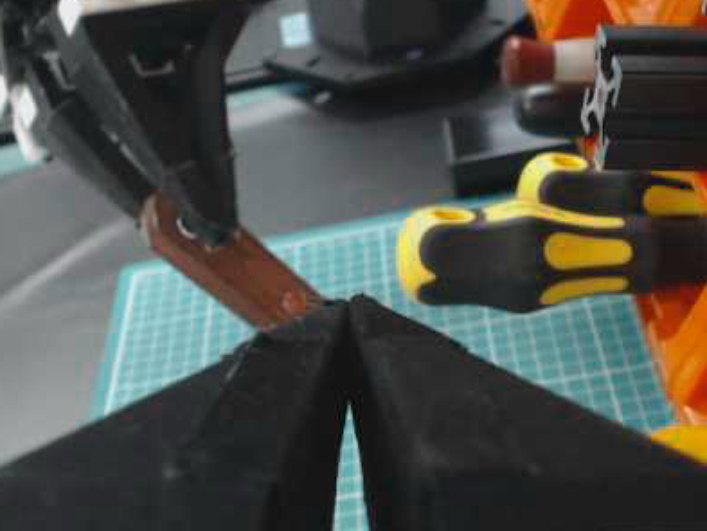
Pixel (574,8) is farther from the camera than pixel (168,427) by 35 cm.
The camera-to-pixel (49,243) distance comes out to 69 cm.
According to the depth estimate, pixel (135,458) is 8 cm from the camera.
